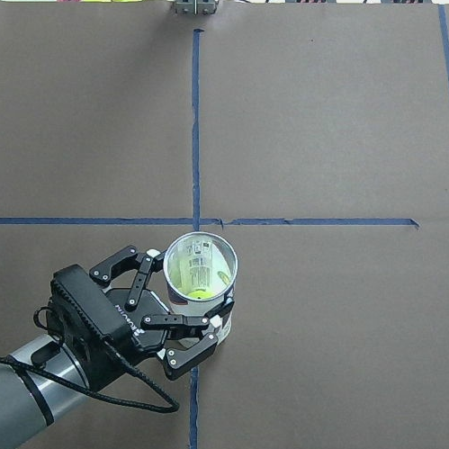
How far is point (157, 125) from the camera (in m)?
0.954
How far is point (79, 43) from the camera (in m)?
1.010
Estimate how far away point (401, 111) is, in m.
0.970
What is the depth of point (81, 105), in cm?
96.9
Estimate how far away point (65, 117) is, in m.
0.954
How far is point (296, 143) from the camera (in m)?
0.943
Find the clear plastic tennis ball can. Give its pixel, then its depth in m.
(195, 264), 0.717 m
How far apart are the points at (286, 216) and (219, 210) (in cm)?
9.7
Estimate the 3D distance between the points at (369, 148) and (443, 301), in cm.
25.5
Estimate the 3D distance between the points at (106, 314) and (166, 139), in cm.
48.3
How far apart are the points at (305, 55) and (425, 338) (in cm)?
49.0
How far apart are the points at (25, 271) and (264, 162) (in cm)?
37.8
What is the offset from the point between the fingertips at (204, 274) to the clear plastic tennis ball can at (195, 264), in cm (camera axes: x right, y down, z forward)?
-1.1, -1.4, 3.8
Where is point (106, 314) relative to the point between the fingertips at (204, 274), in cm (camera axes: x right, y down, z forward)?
-8.1, 3.8, -15.0
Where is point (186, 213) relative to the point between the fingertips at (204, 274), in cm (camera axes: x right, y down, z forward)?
-2.8, -9.5, 22.4
